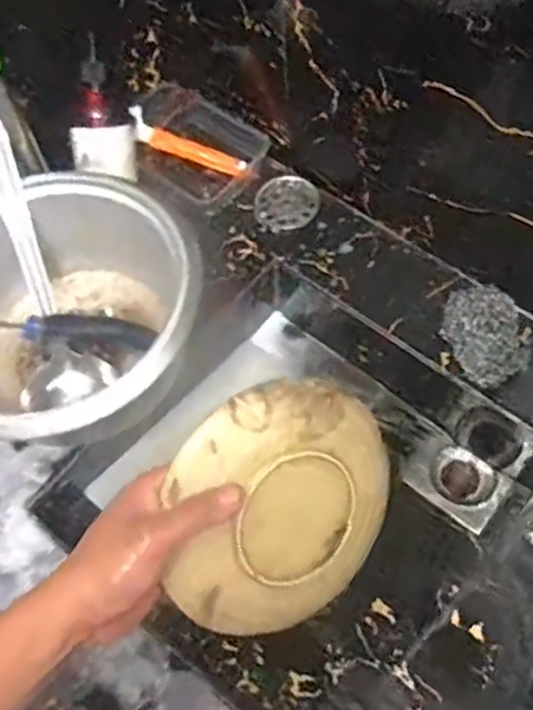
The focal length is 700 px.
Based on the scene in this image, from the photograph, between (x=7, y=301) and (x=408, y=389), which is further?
(x=408, y=389)

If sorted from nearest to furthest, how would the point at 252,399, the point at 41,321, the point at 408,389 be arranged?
the point at 252,399
the point at 41,321
the point at 408,389

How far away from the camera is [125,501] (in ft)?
1.483

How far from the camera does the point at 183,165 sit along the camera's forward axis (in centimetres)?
78.2

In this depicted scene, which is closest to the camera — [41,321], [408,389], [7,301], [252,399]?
[252,399]

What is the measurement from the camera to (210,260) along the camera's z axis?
2.490 ft

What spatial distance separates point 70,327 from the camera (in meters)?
0.646

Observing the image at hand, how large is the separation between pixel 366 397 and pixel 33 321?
1.169 ft

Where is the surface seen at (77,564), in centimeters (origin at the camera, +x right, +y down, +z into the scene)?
(-11.2, 12.4, 43.0)

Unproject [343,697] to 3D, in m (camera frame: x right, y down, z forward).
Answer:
(0.068, 0.300, 0.621)

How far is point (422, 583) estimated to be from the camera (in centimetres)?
67.1

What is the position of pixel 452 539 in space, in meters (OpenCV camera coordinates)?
(0.188, 0.186, 0.703)

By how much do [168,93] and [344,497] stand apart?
0.545m

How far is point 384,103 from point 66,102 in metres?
0.328

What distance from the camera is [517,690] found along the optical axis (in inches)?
24.43

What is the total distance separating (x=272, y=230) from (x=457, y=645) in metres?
0.452

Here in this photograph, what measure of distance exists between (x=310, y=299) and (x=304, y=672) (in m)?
0.395

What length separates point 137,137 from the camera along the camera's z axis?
0.772 metres

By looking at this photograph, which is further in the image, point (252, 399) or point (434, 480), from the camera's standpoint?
point (434, 480)

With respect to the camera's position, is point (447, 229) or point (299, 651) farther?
point (447, 229)

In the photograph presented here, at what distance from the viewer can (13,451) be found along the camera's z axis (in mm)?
657

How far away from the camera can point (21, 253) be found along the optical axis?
67.5 centimetres

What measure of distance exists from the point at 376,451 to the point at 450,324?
19.0 cm
